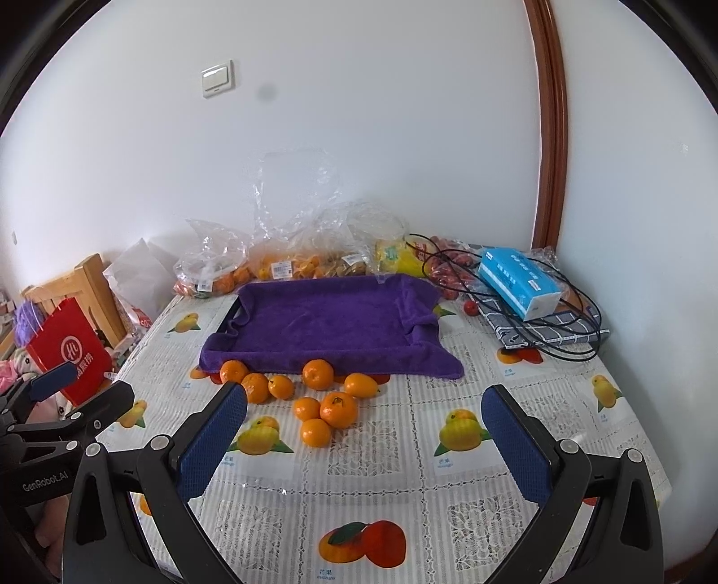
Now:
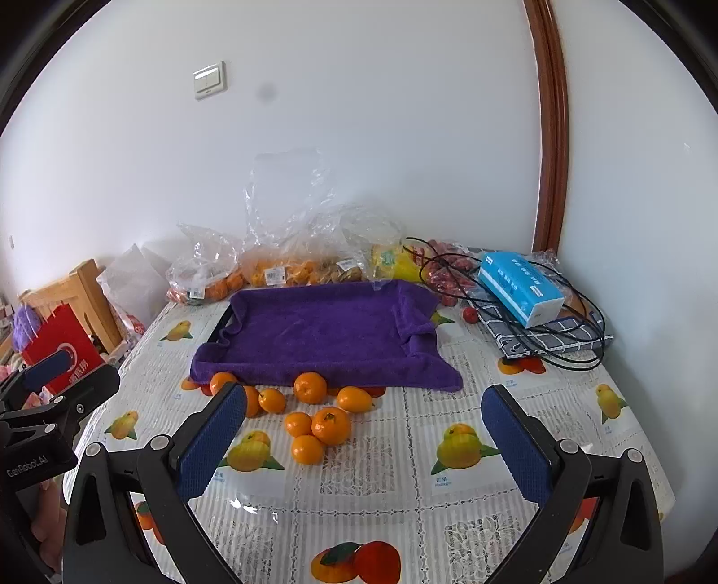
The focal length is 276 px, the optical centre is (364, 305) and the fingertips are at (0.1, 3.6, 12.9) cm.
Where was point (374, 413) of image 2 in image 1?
[380, 399]
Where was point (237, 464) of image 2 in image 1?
[246, 448]
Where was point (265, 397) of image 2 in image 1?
[275, 383]
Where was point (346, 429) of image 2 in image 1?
[353, 413]
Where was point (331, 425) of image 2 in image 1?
[339, 408]
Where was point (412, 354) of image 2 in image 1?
[415, 343]
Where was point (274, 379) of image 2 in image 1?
[283, 367]
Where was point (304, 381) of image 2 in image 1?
[313, 367]
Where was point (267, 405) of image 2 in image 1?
[276, 391]
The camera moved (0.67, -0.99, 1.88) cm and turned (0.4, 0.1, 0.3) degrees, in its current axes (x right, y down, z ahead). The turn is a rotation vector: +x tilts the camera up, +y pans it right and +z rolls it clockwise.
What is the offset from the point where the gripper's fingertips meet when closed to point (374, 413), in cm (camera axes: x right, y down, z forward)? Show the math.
Same point in image 1: (380, 399)
Lens distortion: too large to triangulate
Depth by eye ≈ 31.9 cm
Right of the camera ≈ 1.3 cm
Down from the camera ≈ 13.1 cm
From the fingertips = (right, down, depth) - fingertips = (1.3, 13.1, 31.9) - (0.1, 3.6, 12.9) = (1.2, 9.5, 19.0) cm
Is that point where the fingertips would close? no
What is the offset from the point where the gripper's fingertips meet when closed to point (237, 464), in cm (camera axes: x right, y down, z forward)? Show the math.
Same point in image 1: (246, 448)
Lens distortion: too large to triangulate
Depth by eye ≈ 25.6 cm
Right of the camera ≈ -14.7 cm
Down from the camera ≈ 18.4 cm
From the fingertips = (right, down, depth) - fingertips = (-14.7, 18.4, 25.6) - (0.1, 3.6, 12.9) = (-14.8, 14.8, 12.7) cm
Is that point where the fingertips would close? no
